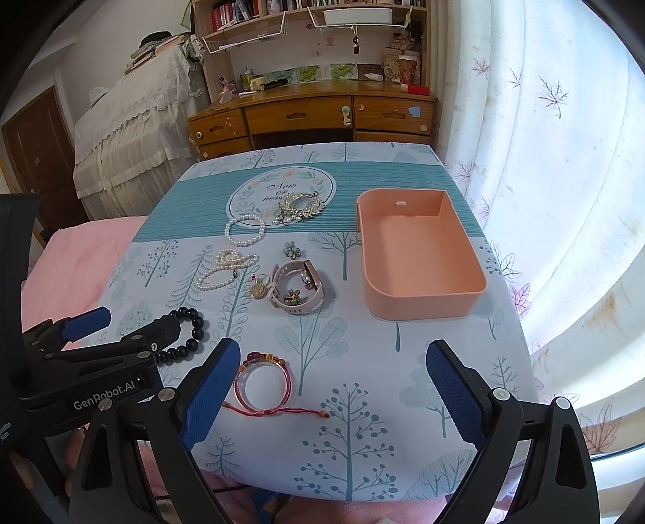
Input: Work out how far the point at x=178, y=197 is from the camera's viewpoint.
[A] 12.5 cm [B] 47.7 cm [C] 6.4 cm [D] 24.4 cm
Output: B
Input: nearer the camera? the point at x=427, y=242 or the point at x=318, y=73
[A] the point at x=318, y=73 [B] the point at x=427, y=242
Output: B
Input: Can you estimate how far the point at x=318, y=73 is from the point at x=427, y=242?
[A] 143.6 cm [B] 89.6 cm [C] 55.9 cm [D] 34.8 cm
Output: A
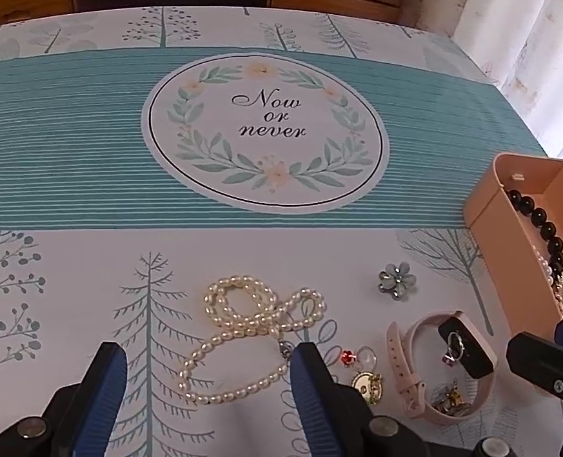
Input: Work out how far the point at x=303, y=267 is from the camera's viewpoint.
[A] 40.3 cm [B] 23.8 cm [C] 115.3 cm [D] 68.1 cm
Output: B
Input: nearer the camera? the point at x=199, y=8 or the point at x=51, y=370
[A] the point at x=51, y=370 [B] the point at x=199, y=8
Output: A
Input: Can you estimate how far the point at x=199, y=8 is from the point at x=118, y=338?
[A] 169.4 cm [B] 41.8 cm [C] 84.1 cm
Output: B
